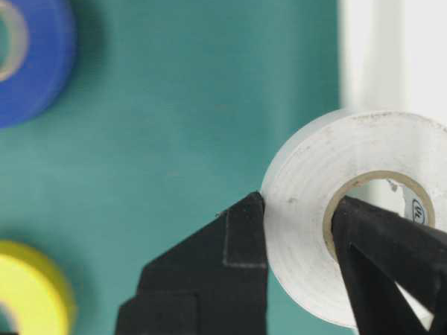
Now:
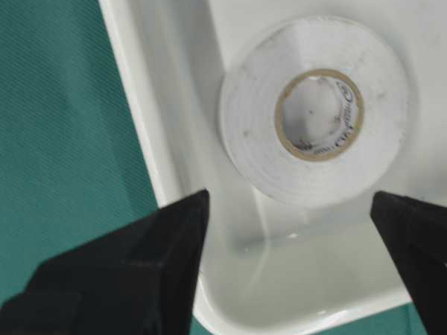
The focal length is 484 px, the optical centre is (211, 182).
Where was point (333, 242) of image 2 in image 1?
out of view
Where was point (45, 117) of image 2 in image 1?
[242, 131]
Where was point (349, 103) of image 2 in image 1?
out of view
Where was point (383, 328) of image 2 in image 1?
out of view
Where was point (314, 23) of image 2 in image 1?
out of view
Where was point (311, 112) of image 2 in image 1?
out of view
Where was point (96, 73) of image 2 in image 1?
[290, 99]
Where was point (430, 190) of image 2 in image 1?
out of view
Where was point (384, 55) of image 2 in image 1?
out of view
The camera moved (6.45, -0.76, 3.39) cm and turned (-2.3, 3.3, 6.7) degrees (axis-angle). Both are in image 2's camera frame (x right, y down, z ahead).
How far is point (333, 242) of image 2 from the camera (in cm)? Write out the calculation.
Match in image 1: out of view, so can't triangulate
Depth by eye ≈ 22.3 cm
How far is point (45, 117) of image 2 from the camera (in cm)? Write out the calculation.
Match in image 1: (242, 131)
Lens distortion: small
Corrected for the turn = (242, 131) rotated by (2.3, -3.3, -6.7) degrees = (207, 110)
Parallax in x = 207 - 45 = 162 px
Pixels from centre = 207 - 211 = -4 px
Depth = (focal length * move right - pixels from centre * move ahead) / parallax = (484 * 6.45 - (-4) * 3.39) / 162 = (3121.8 - (-13.56)) / 162 = 3135.36 / 162 = 19.4 cm
